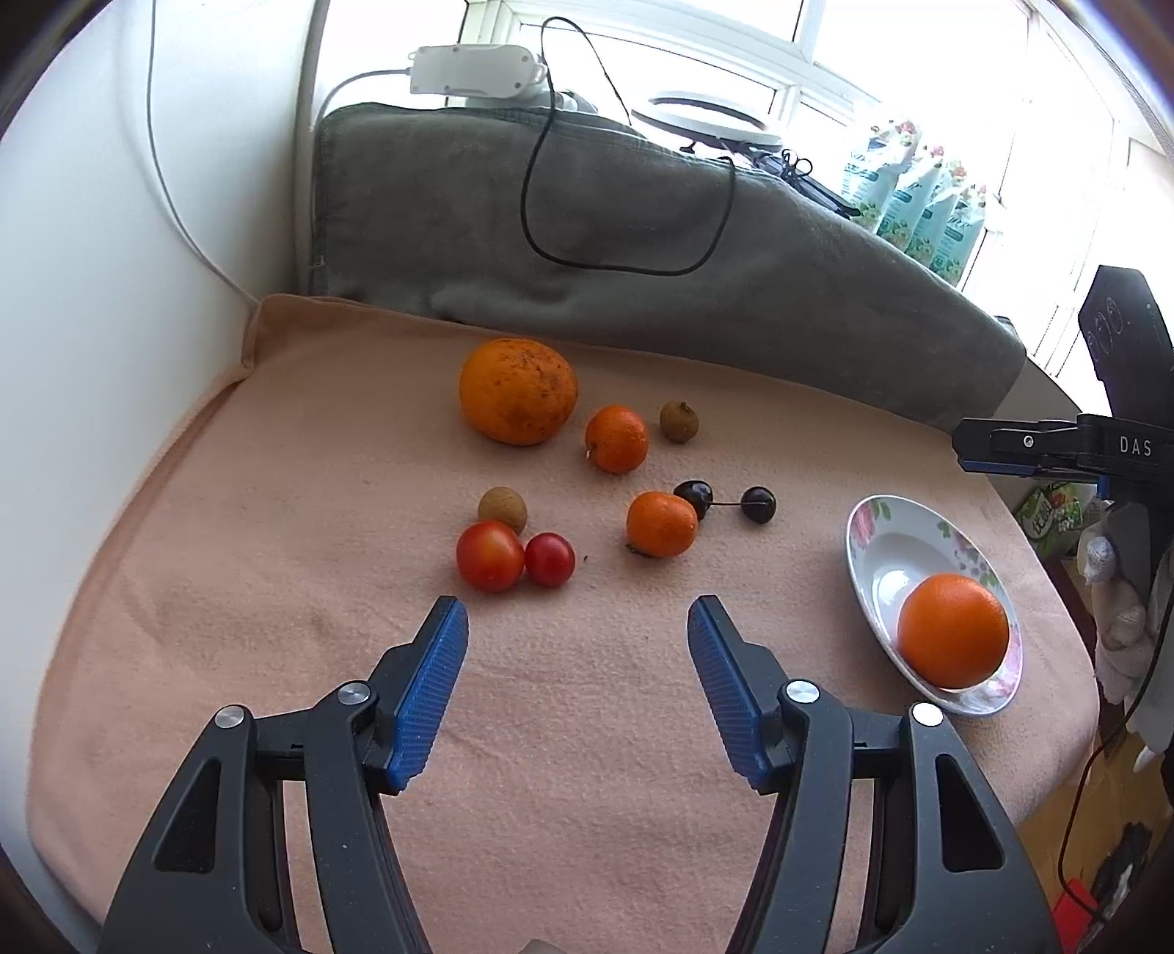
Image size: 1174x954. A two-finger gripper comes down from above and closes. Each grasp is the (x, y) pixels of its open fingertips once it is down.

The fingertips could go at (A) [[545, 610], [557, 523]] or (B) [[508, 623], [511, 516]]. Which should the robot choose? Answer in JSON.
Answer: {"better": "A", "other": "blocked"}

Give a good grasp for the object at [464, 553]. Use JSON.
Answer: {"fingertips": [[439, 569], [588, 561]]}

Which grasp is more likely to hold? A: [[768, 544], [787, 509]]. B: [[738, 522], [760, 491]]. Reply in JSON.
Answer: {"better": "B", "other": "slips"}

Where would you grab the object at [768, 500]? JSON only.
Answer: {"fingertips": [[725, 504], [779, 509]]}

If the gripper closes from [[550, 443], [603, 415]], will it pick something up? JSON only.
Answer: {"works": false, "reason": "slips"}

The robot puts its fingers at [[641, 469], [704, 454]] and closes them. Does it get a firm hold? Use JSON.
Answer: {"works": false, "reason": "finger_hits_object"}

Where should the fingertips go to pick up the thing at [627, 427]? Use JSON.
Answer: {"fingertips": [[557, 454], [666, 456]]}

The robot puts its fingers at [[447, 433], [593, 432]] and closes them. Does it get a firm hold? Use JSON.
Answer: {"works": false, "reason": "slips"}

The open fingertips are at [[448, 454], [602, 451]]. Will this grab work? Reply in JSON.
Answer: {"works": false, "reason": "misses"}

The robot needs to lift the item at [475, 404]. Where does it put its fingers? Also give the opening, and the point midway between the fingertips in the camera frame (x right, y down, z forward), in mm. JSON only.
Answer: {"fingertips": [[448, 390], [588, 409]], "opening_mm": 90, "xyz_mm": [-38, -56, 278]}

